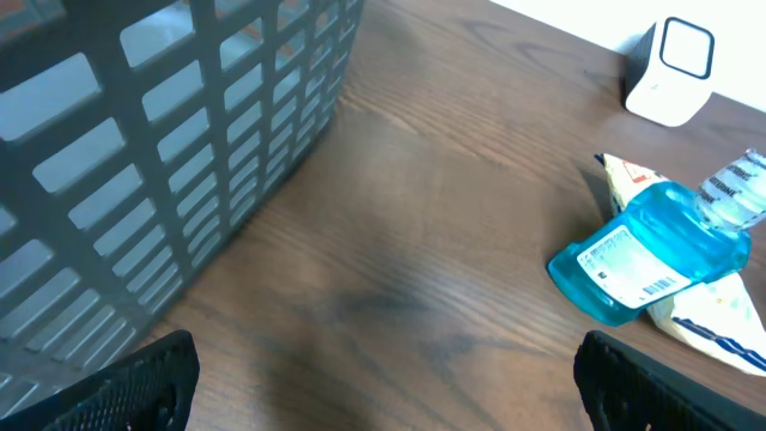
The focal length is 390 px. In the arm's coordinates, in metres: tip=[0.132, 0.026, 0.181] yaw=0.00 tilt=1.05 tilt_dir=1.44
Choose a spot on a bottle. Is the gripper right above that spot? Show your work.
Bottle: pixel (674, 244)
Going straight down, the gripper lands at: (316, 425)
Error right in the picture ≈ 0.216 m
Error up in the picture ≈ 0.101 m
Picture right, in the arm's axes = (cos(yaw), sin(yaw)) = (cos(0.00), sin(0.00)) = (1.000, 0.000)
Picture up, in the arm's axes = (-sin(yaw), cos(yaw)) = (0.000, 1.000)
Move = error right × picture right + error up × picture up = 0.216 × (1.000, 0.000) + 0.101 × (0.000, 1.000) = (0.216, 0.101) m
Goal = tip + move = (0.132, 0.026) + (0.216, 0.101) = (0.348, 0.127) m
Length of the move = √(0.216² + 0.101²) = 0.238 m
Lined up (within 0.02 m)? 0.238 ≥ 0.02, so no
